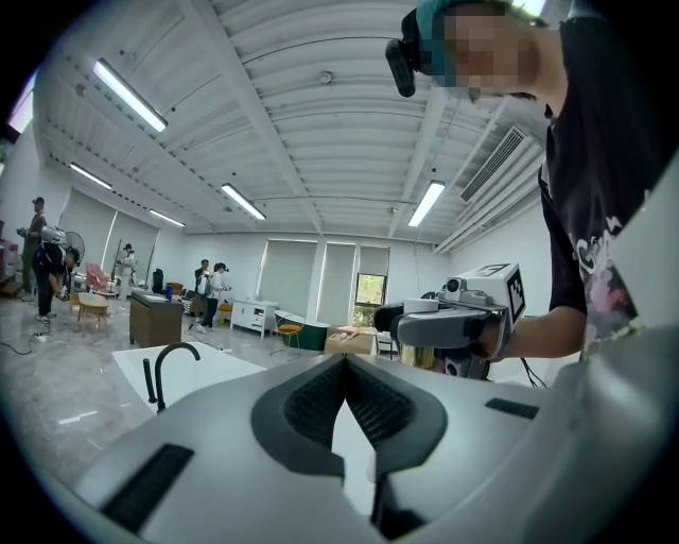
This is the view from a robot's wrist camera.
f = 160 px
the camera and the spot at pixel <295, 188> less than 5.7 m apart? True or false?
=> true
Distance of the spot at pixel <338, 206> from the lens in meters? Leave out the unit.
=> 3.04
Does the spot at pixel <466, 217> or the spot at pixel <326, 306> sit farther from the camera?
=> spot at pixel <326, 306>
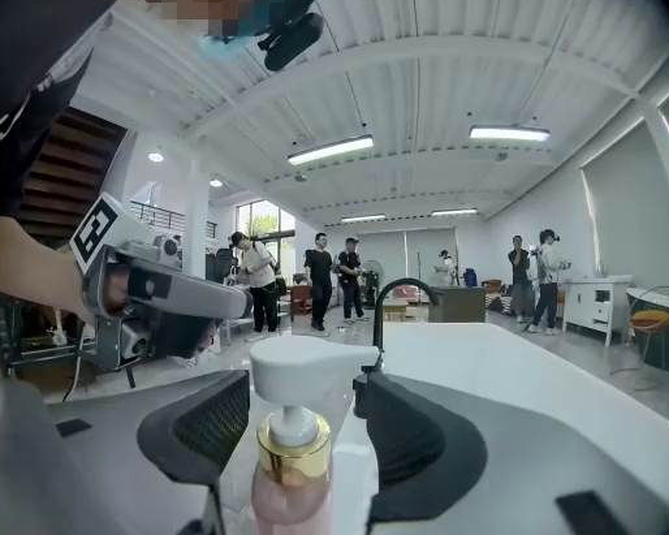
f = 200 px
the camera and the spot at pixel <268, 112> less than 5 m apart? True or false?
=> true
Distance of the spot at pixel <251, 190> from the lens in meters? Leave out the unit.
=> 3.26
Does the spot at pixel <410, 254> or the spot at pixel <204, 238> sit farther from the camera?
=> spot at pixel <410, 254>
